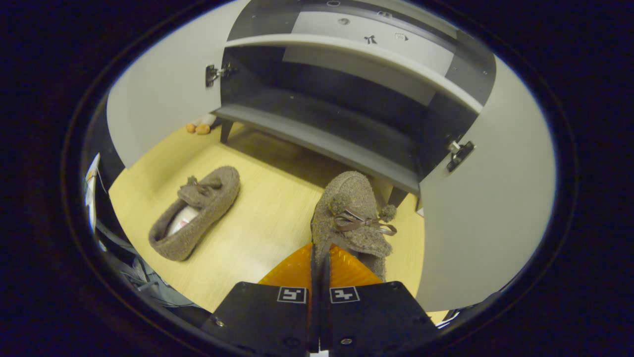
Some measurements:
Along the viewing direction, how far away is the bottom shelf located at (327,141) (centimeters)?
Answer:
About 25.6 centimeters.
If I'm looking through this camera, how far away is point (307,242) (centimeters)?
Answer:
About 24.6 centimeters.
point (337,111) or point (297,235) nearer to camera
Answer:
Point (297,235).
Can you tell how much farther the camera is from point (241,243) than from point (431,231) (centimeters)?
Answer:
About 4.9 centimeters.
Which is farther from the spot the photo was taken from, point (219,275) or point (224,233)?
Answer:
Point (224,233).
